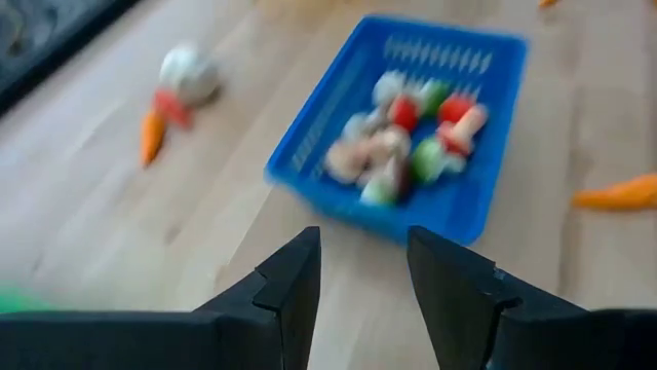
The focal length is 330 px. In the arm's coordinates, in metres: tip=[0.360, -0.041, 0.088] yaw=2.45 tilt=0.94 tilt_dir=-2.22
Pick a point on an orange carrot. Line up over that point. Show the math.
Orange carrot: pixel (154, 124)
Spot straight below the gripper: (361, 316)
Offset right in the picture ≈ -0.165 m
Offset up in the picture ≈ 0.155 m
Picture right, in the arm's axes = (cos(yaw), sin(yaw)) = (cos(2.45), sin(2.45)) = (-0.770, 0.638)
Picture up, in the arm's axes = (-sin(yaw), cos(yaw)) = (-0.638, -0.770)
Move = offset right × picture right + offset up × picture up = -0.165 × (-0.770, 0.638) + 0.155 × (-0.638, -0.770) = (0.028, -0.225) m
New position = tip + move = (0.360, -0.041) + (0.028, -0.225) = (0.388, -0.266) m
Distance to move = √(0.028² + (-0.225)²) = 0.227 m
Lined up already (within 0.02 m)? 0.227 ≥ 0.02, so no
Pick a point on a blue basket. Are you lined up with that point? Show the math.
Blue basket: pixel (475, 60)
Spot straight below the gripper: (361, 316)
Offset right in the picture ≈ 0.087 m
Offset up in the picture ≈ 0.158 m
Picture right, in the arm's axes = (cos(yaw), sin(yaw)) = (cos(2.45), sin(2.45)) = (-0.770, 0.638)
Picture up, in the arm's axes = (-sin(yaw), cos(yaw)) = (-0.638, -0.770)
Move = offset right × picture right + offset up × picture up = 0.087 × (-0.770, 0.638) + 0.158 × (-0.638, -0.770) = (-0.168, -0.066) m
New position = tip + move = (0.360, -0.041) + (-0.168, -0.066) = (0.192, -0.107) m
Distance to move = √((-0.168)² + (-0.066)²) = 0.180 m
Lined up (within 0.02 m)? 0.180 ≥ 0.02, so no
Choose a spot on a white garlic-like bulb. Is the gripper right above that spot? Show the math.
White garlic-like bulb: pixel (188, 72)
Spot straight below the gripper: (361, 316)
Offset right in the picture ≈ -0.133 m
Offset up in the picture ≈ 0.189 m
Picture right, in the arm's axes = (cos(yaw), sin(yaw)) = (cos(2.45), sin(2.45)) = (-0.770, 0.638)
Picture up, in the arm's axes = (-sin(yaw), cos(yaw)) = (-0.638, -0.770)
Move = offset right × picture right + offset up × picture up = -0.133 × (-0.770, 0.638) + 0.189 × (-0.638, -0.770) = (-0.018, -0.230) m
New position = tip + move = (0.360, -0.041) + (-0.018, -0.230) = (0.342, -0.271) m
Distance to move = √((-0.018)² + (-0.230)²) = 0.231 m
Lined up (within 0.02 m)? 0.231 ≥ 0.02, so no
